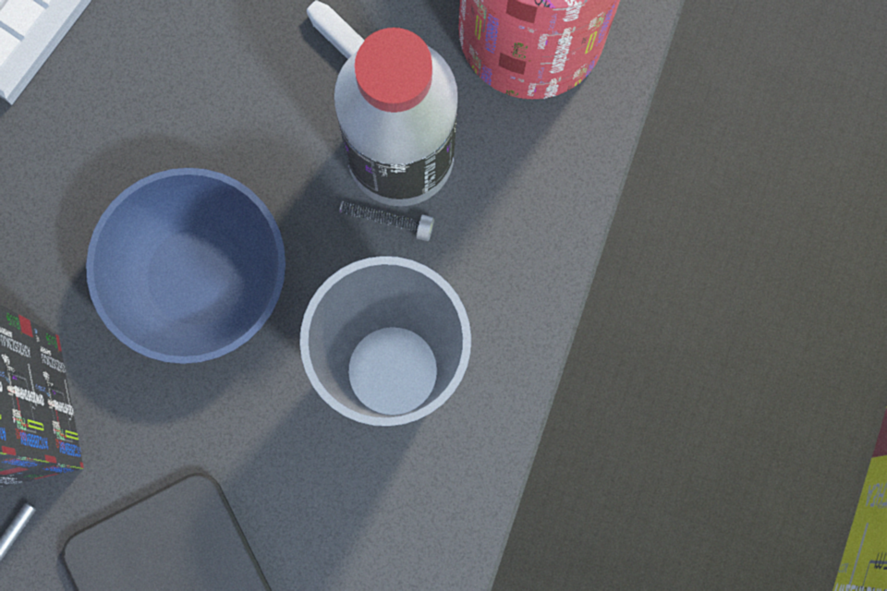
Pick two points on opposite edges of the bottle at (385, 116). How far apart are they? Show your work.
Physical size ≈ 4.8 cm
Edge pixels: (337, 116), (455, 116)
Apparent size = 455 - 337 = 118 px
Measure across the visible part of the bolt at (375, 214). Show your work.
Physical size ≈ 4.4 cm
Edge pixels: (340, 206), (431, 229)
Apparent size = √((431 - 340)² + (229 - 206)²) = 94 px
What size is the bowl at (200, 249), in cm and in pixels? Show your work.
Physical size ≈ 8.7 cm
Edge pixels: (115, 335), (255, 195)
Apparent size = √((255 - 115)² + (335 - 195)²) = 198 px
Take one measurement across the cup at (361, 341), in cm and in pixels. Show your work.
Physical size ≈ 6.6 cm
Edge pixels: (300, 341), (470, 341)
Apparent size = 470 - 300 = 170 px
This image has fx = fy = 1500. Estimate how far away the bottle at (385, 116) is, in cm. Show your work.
Distance = focal length · physical size / apparent size = 1500 · 4.8 / 118 = 61.0 cm
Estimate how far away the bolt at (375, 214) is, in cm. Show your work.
Distance = focal length · physical size / apparent size = 1500 · 4.4 / 94 = 70.2 cm
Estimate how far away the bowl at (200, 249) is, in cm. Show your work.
Distance = focal length · physical size / apparent size = 1500 · 8.7 / 198 = 65.9 cm
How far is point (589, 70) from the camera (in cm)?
70.5
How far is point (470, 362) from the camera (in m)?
0.695
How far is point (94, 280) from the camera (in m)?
0.665
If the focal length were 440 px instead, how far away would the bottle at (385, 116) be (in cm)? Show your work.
Distance = focal length · physical size / apparent size = 440 · 4.8 / 118 = 17.9 cm
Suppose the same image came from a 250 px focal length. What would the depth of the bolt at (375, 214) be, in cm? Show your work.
Distance = focal length · physical size / apparent size = 250 · 4.4 / 94 = 11.7 cm
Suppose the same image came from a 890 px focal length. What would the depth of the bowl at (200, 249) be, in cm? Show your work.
Distance = focal length · physical size / apparent size = 890 · 8.7 / 198 = 39.1 cm
